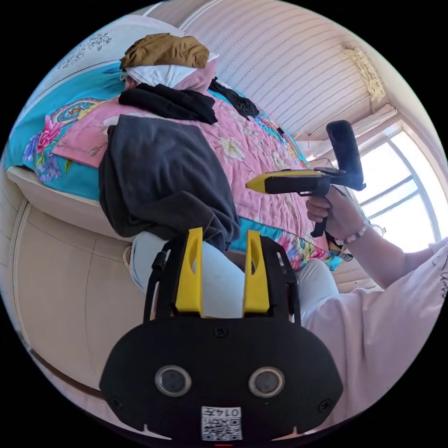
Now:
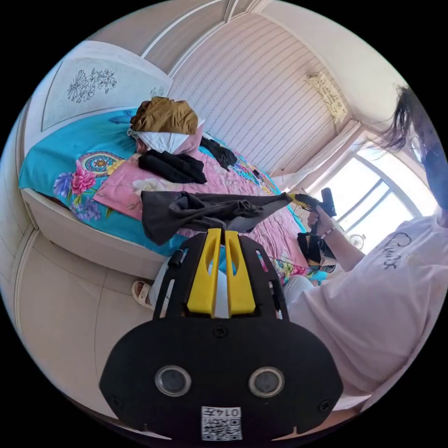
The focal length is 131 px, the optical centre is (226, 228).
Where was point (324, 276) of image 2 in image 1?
[339, 262]
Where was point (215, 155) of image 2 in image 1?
[233, 102]
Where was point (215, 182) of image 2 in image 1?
[230, 127]
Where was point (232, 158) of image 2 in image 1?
[253, 109]
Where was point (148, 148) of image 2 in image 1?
[138, 83]
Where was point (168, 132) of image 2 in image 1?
[167, 64]
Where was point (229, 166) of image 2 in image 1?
[249, 116]
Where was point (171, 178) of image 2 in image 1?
[163, 112]
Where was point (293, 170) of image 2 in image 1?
[321, 138]
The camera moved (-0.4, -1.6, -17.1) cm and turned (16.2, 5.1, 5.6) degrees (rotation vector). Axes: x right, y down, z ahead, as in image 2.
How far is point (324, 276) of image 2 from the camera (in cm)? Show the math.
Match in image 1: (339, 262)
Lens distortion: too large to triangulate
Depth by eye ≈ 105.8 cm
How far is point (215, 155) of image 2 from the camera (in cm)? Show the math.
Match in image 1: (233, 102)
Lens distortion: too large to triangulate
Depth by eye ≈ 109.0 cm
